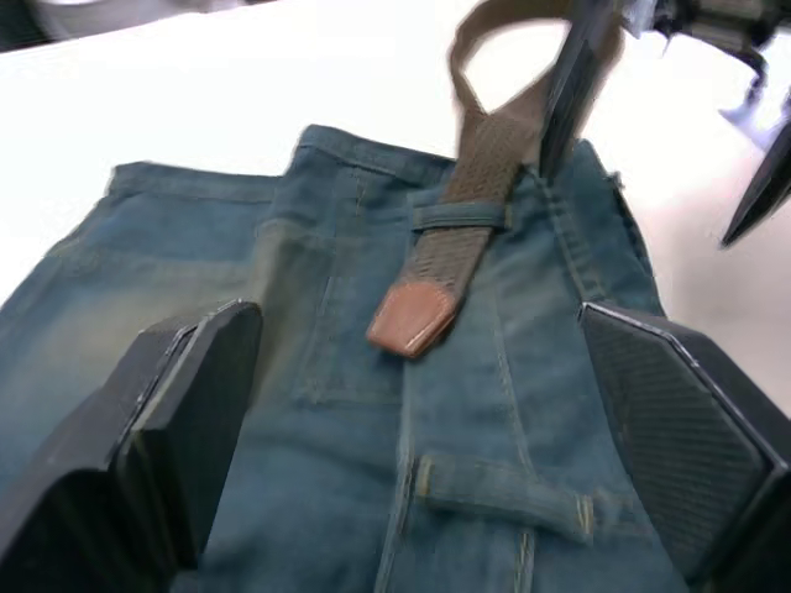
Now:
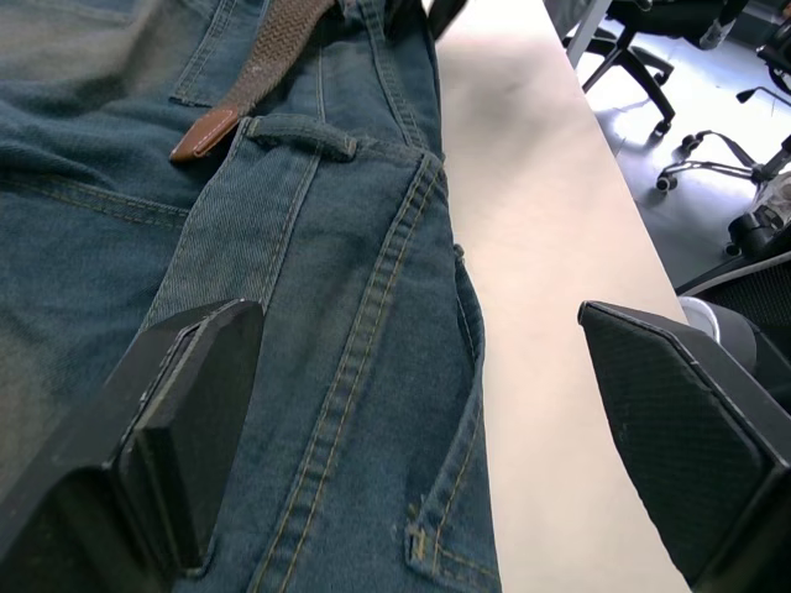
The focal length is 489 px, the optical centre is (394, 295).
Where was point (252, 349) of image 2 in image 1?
on the gripper
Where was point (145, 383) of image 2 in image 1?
on the gripper
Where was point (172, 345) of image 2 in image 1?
on the gripper
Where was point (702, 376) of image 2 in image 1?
on the gripper
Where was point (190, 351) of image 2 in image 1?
on the gripper
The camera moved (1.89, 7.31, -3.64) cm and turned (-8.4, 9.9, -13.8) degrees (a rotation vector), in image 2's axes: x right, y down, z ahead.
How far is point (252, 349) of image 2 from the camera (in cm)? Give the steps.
Match in image 1: it moves with the camera, so can't triangulate
Estimated depth ≈ 9.6 cm
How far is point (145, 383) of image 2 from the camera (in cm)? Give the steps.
Match in image 1: it moves with the camera, so can't triangulate
Estimated depth ≈ 6.2 cm
